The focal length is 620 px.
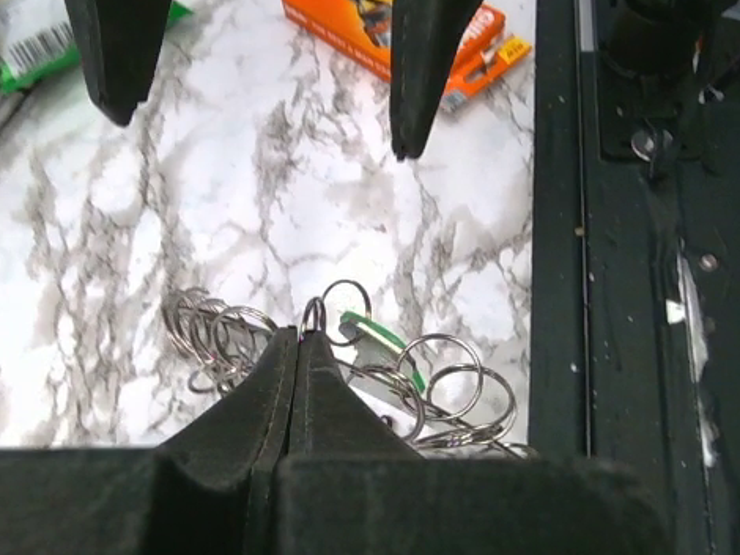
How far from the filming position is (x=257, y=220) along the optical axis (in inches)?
18.59

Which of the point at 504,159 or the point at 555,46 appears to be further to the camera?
the point at 555,46

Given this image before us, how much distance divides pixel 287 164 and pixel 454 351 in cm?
20.2

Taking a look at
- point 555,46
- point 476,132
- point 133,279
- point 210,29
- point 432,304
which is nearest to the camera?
point 432,304

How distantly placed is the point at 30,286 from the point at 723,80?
0.566 metres

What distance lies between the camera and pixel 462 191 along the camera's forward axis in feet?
1.536

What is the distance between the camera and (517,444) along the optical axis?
15.18 inches

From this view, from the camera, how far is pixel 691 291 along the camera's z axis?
0.418 m

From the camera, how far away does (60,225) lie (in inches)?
19.13

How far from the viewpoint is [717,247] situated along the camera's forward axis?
0.429 meters

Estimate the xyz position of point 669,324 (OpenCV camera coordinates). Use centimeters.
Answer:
(19.4, 3.0, 41.2)

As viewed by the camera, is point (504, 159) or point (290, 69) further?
point (290, 69)

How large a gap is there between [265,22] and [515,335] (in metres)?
0.369

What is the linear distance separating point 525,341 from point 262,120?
28.0 cm

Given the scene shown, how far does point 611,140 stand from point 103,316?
402 mm

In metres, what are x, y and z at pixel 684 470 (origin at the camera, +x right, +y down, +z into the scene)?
(0.183, 0.113, 0.373)

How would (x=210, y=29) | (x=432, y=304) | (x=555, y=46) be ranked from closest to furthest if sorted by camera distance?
(x=432, y=304), (x=555, y=46), (x=210, y=29)

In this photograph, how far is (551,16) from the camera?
1.768 feet

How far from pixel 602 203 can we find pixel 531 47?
153 mm

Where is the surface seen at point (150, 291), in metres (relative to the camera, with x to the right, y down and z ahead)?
(-0.165, 0.011, 0.453)

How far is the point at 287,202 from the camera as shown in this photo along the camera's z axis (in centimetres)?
47.7

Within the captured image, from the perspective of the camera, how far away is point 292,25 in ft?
1.836

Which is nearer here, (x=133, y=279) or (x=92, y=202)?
(x=133, y=279)
